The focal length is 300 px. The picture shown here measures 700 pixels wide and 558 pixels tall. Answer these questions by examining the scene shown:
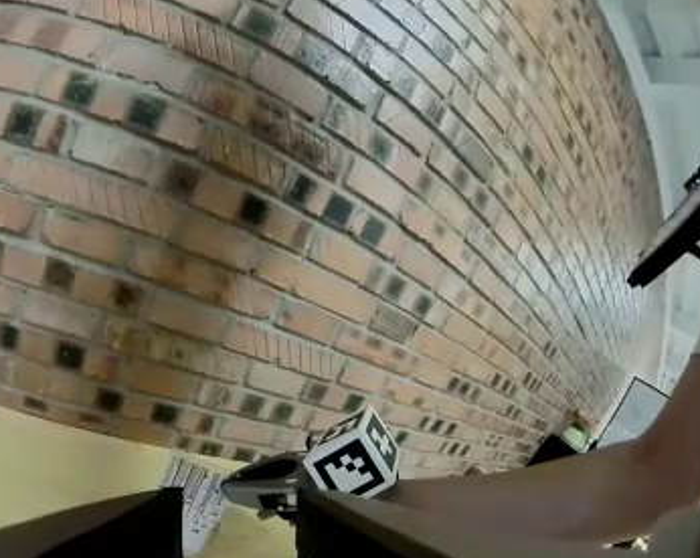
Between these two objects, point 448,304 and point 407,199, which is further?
point 448,304

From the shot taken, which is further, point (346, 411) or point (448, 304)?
point (448, 304)

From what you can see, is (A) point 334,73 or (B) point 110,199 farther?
(A) point 334,73

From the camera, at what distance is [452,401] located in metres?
0.814

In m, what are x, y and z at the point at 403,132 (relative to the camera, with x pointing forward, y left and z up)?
(0.530, -0.097, 0.243)

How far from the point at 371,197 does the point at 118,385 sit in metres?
0.513

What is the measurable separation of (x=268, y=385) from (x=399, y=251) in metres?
0.336

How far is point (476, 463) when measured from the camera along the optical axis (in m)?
1.055

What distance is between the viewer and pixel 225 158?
1.282ft

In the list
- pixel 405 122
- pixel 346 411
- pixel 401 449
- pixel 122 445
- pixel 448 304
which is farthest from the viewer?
pixel 401 449

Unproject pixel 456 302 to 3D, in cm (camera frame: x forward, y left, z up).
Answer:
(70.1, -23.3, -4.5)

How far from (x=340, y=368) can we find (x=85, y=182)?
1.716 ft

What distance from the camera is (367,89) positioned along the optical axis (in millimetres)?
480

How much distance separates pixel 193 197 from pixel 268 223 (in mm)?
113

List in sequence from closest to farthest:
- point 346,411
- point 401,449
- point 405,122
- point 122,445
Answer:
1. point 122,445
2. point 405,122
3. point 346,411
4. point 401,449

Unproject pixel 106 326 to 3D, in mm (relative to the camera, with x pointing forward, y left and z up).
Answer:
(338, 341, -54)

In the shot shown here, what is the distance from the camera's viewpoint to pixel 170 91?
335 mm

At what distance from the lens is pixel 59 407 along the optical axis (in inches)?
12.04

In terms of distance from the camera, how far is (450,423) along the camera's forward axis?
848mm

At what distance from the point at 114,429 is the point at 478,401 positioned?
95.0 centimetres

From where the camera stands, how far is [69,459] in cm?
26.8

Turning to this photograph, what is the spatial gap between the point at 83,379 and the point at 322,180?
0.484 metres

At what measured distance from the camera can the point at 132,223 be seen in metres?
0.339
